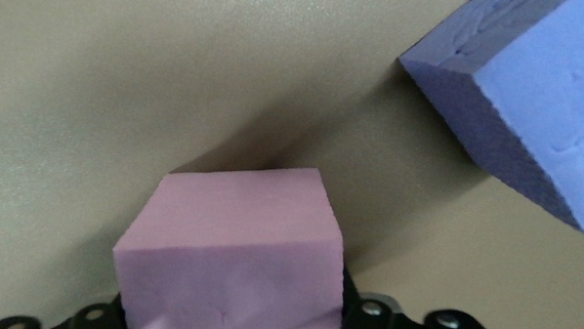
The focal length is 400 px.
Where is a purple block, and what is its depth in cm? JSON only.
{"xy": [506, 68], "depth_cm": 9.6}
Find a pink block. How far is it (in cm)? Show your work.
Position in the image: (228, 260)
Endpoints: (116, 267), (341, 267)
Size in pixels = 341 - 116 = 225 px
Physical size ≈ 6.2 cm
Depth = focal length · physical size / size in pixels = 400 · 6.2 / 225 = 11.0 cm
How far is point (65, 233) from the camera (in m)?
0.166
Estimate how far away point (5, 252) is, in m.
0.167
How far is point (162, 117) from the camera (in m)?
0.156
